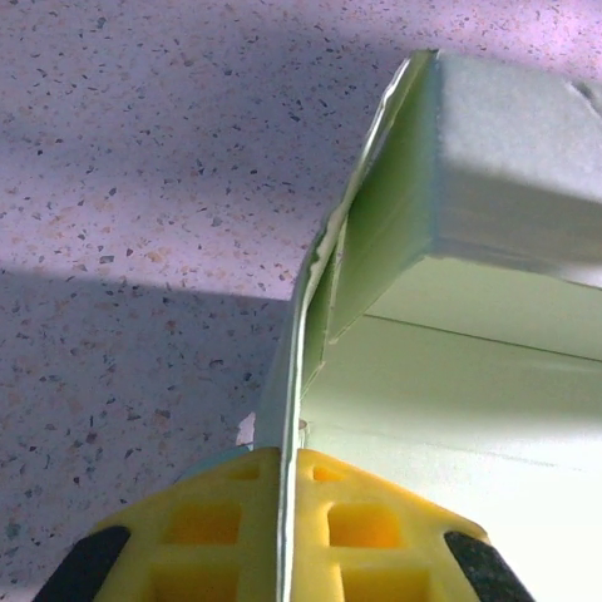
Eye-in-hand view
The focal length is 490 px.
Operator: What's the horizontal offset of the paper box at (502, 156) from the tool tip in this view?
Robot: right 0.031 m
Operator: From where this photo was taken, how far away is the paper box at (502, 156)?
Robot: 0.069 m
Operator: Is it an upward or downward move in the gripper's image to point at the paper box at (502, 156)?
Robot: up
